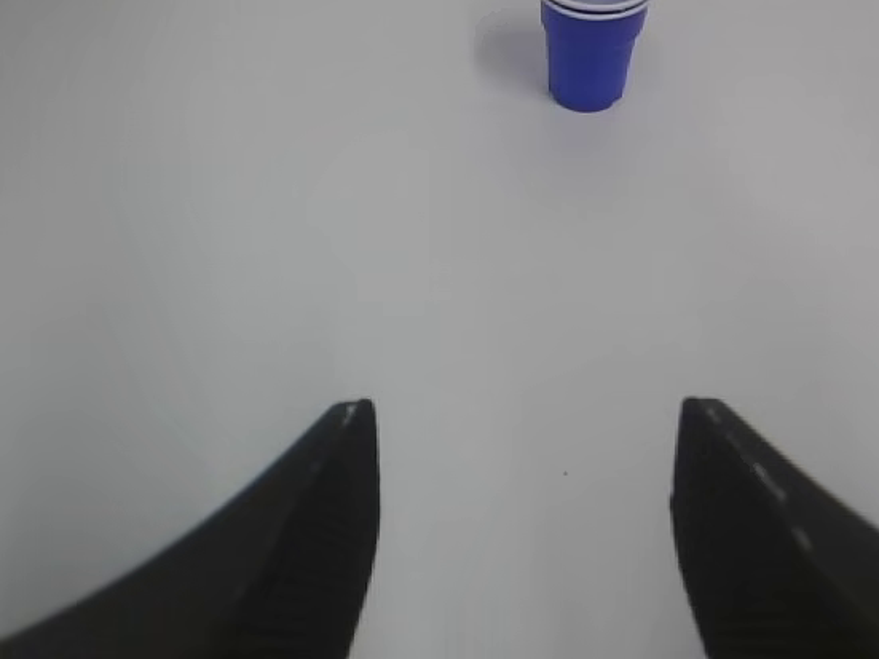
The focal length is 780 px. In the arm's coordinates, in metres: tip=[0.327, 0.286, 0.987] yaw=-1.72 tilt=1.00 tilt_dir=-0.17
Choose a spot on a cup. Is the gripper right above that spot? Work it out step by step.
Cup: at (597, 27)
Where the gripper would land: below the image
Offset right in the image ≈ 0.047 m
Offset up in the image ≈ 0.319 m
Image right, in the arm's axes = (cos(yaw), sin(yaw)) = (cos(-1.72), sin(-1.72)) = (-0.149, -0.989)
Image up, in the arm's axes = (-sin(yaw), cos(yaw)) = (0.989, -0.149)
Move = offset right * image right + offset up * image up = 0.047 * (-0.149, -0.989) + 0.319 * (0.989, -0.149) = (0.308, -0.094) m
Goal = tip + move = (0.327, 0.286) + (0.308, -0.094) = (0.635, 0.192) m
Length of the move = sqrt(0.308^2 + (-0.094)^2) = 0.322 m
Lined up (within 0.02 m)? 0.322 >= 0.02, so no
